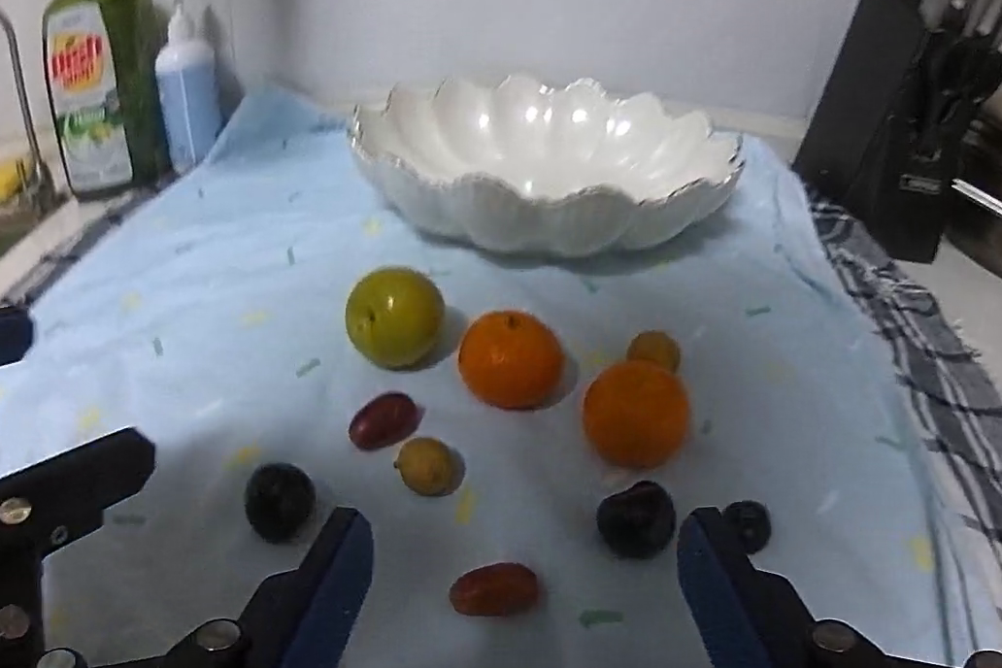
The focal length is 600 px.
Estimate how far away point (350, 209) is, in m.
0.414
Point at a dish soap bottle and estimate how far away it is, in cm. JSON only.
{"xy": [184, 65], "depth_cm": 43.1}
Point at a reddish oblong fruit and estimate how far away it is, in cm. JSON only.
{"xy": [503, 586], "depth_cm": 18.0}
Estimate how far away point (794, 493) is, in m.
0.227
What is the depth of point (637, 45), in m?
0.502
